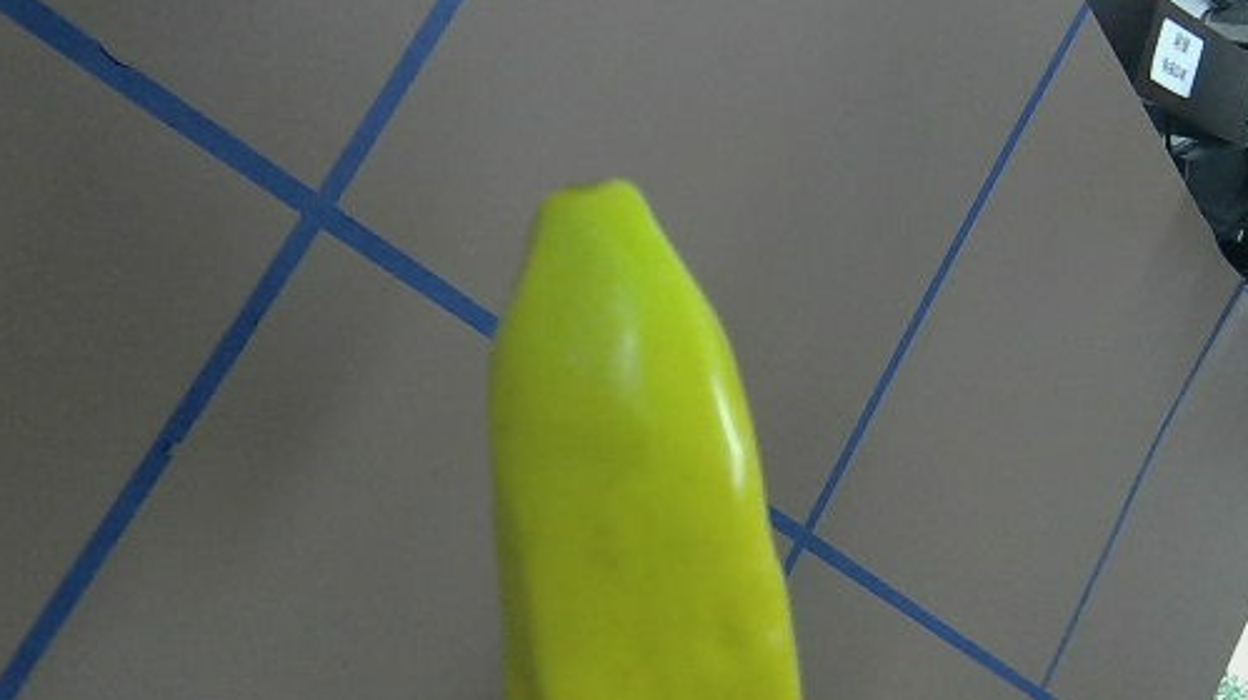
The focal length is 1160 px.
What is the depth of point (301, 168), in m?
0.444
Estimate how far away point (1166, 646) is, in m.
1.102
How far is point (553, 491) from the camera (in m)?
0.140
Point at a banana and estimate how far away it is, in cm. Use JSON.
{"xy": [654, 663], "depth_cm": 13.4}
